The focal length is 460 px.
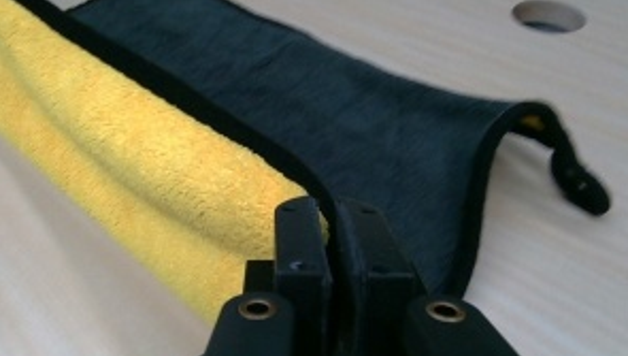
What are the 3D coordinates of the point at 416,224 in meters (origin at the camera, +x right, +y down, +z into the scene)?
(0.047, 0.022, 0.220)

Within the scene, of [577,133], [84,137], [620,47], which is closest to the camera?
[84,137]

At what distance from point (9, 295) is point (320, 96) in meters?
0.197

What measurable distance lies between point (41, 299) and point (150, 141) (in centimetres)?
9.7

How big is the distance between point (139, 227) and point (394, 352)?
0.138 metres

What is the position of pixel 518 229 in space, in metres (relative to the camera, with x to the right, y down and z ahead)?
(0.094, 0.024, 0.221)

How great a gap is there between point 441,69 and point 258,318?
0.268 meters

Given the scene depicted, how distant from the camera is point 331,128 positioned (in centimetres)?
26.5

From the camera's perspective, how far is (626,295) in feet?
0.647

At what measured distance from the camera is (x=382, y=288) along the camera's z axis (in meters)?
0.076

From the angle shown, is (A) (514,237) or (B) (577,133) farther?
(B) (577,133)

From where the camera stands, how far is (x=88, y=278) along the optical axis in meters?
0.205

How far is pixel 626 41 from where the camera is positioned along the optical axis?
1.048ft

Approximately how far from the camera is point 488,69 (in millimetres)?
303

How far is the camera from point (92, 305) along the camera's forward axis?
195 millimetres

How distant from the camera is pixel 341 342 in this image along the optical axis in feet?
0.276

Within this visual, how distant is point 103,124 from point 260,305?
14.1cm

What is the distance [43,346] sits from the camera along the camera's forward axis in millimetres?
183

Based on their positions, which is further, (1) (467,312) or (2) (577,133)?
(2) (577,133)

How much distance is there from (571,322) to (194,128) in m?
0.166

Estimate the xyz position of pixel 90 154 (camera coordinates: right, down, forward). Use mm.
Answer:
(-98, -10, 195)

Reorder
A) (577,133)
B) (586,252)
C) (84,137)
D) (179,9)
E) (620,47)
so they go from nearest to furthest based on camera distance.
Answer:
(84,137) → (586,252) → (577,133) → (620,47) → (179,9)

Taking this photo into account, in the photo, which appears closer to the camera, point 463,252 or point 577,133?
point 463,252
